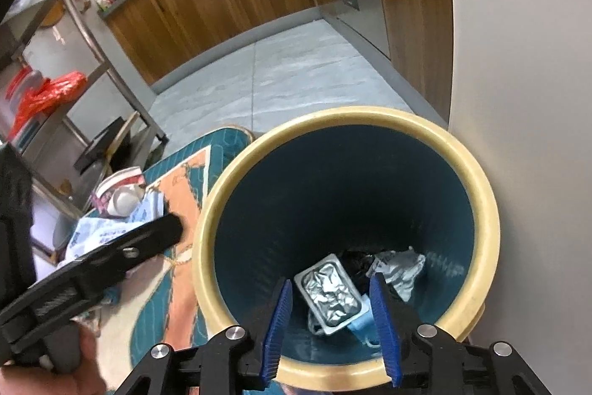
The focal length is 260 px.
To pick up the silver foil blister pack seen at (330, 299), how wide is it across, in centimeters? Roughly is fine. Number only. 7
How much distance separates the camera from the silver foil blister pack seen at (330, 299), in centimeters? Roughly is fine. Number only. 34
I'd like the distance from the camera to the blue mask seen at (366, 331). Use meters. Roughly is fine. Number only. 0.35
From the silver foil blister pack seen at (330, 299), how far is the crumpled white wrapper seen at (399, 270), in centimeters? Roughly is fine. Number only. 10
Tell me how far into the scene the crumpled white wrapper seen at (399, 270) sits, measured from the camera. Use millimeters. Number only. 351
